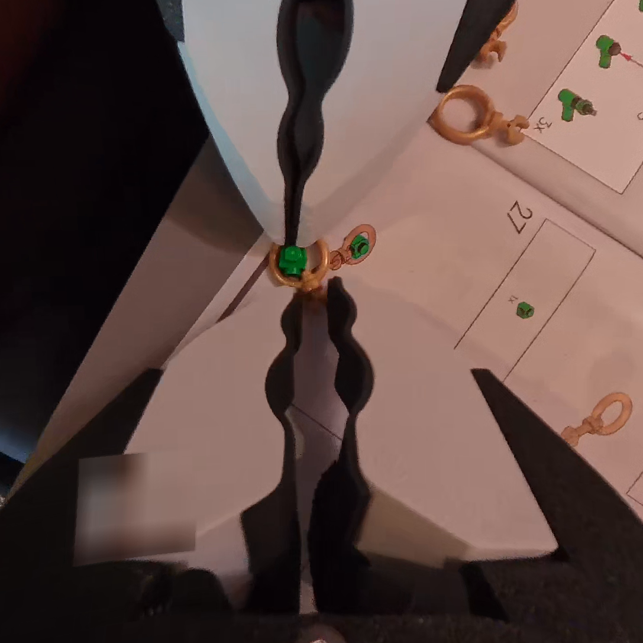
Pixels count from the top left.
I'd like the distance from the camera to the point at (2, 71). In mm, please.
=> It's 191 millimetres away.
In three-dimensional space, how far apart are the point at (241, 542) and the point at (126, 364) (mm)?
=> Around 94 millimetres.
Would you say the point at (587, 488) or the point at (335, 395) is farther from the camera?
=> Looks like the point at (335, 395).
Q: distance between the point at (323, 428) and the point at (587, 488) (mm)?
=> approx 81 millimetres
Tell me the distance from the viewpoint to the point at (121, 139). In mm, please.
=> It's roughly 247 millimetres from the lens.
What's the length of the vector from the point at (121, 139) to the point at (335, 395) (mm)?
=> That's roughly 189 millimetres.
